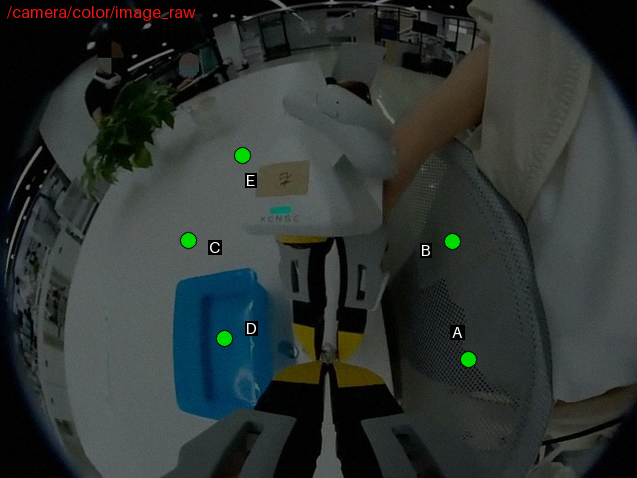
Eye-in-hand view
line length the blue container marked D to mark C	19.9 cm.
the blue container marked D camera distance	23.7 cm.
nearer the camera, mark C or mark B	Mark B.
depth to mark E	40.9 cm.
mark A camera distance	17.6 cm.
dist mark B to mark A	13.6 cm.
